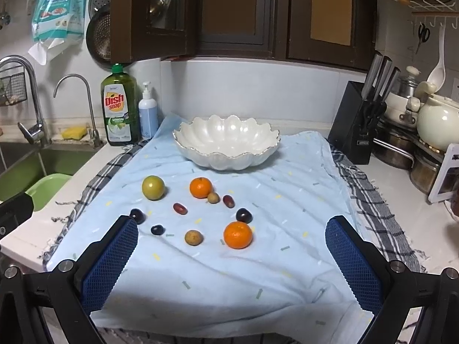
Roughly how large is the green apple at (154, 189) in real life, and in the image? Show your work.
Real size ≈ 5.1 cm
Edges: (147, 176), (159, 199)
Size in the image = √((159 - 147)² + (199 - 176)²) = 26 px
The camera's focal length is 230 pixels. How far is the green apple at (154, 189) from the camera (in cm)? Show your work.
Depth = focal length × real size / size in the image = 230 × 5.1 / 26 = 45.1 cm
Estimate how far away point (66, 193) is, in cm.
42.5
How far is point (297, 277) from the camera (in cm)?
27.8
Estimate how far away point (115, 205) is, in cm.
40.8
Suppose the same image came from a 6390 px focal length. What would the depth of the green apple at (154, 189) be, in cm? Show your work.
Depth = focal length × real size / size in the image = 6390 × 5.1 / 26 = 1253.4 cm
